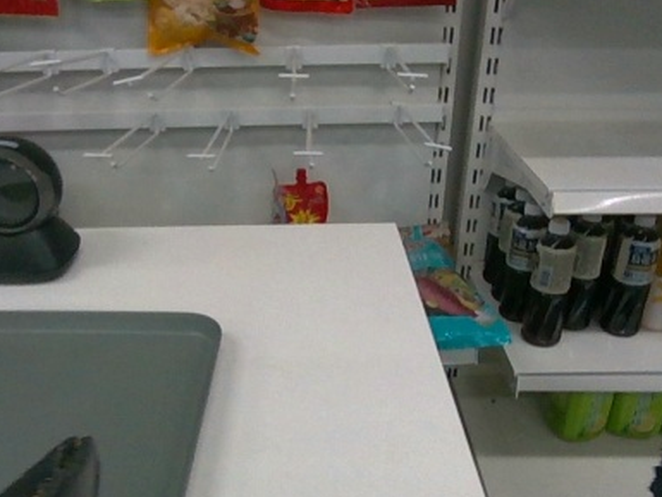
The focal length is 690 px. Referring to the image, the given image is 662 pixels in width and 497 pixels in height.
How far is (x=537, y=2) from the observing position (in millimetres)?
1139

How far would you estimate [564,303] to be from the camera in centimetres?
107.9

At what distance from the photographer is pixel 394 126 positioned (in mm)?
1212

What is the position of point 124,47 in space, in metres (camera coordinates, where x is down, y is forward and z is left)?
(-0.322, 1.119, 0.331)

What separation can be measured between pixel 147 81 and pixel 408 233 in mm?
519

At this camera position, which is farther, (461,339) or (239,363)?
(461,339)

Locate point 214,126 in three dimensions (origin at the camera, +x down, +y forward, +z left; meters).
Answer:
(-0.206, 1.184, 0.199)

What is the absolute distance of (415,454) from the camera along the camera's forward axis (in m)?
0.461

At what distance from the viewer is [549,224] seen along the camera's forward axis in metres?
1.083

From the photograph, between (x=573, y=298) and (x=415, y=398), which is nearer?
(x=415, y=398)

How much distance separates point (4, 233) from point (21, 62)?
0.569 m

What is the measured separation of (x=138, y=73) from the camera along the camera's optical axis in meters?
1.138

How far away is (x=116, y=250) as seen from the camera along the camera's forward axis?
0.728 m

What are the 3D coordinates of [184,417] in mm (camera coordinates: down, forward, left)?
(121, 483, 105)

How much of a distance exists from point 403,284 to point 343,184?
0.596m

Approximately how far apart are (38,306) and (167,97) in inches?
24.08

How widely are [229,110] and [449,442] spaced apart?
0.829 m

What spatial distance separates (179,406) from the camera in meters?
0.494

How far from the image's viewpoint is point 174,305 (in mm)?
632

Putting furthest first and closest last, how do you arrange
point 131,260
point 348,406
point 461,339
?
point 461,339
point 131,260
point 348,406

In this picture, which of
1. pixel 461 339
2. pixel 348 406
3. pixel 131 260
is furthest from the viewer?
pixel 461 339

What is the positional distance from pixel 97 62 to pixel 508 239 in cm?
73.0

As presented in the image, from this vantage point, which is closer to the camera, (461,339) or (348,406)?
(348,406)
